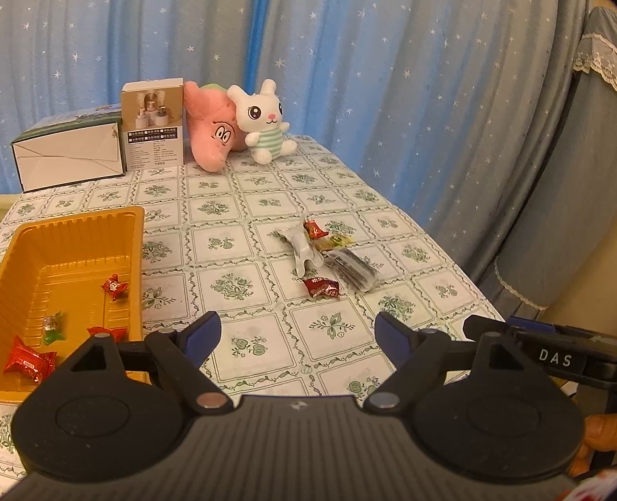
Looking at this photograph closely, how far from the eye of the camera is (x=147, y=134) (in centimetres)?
51.4

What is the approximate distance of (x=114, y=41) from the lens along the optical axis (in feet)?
1.91

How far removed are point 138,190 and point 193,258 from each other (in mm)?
232

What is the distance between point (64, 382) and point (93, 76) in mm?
990

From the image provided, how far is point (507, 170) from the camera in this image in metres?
0.97

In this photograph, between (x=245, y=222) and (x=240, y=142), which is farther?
(x=240, y=142)

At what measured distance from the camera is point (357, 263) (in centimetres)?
40.7

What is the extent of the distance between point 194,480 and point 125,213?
15.52 inches

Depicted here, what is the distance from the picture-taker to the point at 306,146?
0.78 meters

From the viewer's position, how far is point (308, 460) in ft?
0.14

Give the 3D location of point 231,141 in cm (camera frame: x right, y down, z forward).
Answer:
(-17.3, -24.6, 61.7)

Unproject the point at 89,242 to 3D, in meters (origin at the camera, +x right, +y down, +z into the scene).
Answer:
(-0.308, -0.010, 0.332)

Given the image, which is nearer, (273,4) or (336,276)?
(336,276)

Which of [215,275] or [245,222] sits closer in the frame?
[215,275]

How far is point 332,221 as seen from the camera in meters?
0.51

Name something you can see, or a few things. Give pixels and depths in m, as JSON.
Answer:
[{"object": "tan box", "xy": [154, 129], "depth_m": 0.516}, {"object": "white crumpled wrapper", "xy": [302, 247], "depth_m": 0.413}, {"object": "tablecloth", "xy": [267, 350], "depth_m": 0.305}, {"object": "flat white box", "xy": [69, 157], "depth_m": 0.438}, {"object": "white bunny plush", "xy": [263, 117], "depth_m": 0.578}, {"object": "pink plush", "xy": [211, 129], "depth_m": 0.574}]

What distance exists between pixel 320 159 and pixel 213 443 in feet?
2.38

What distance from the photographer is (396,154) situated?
95.8cm
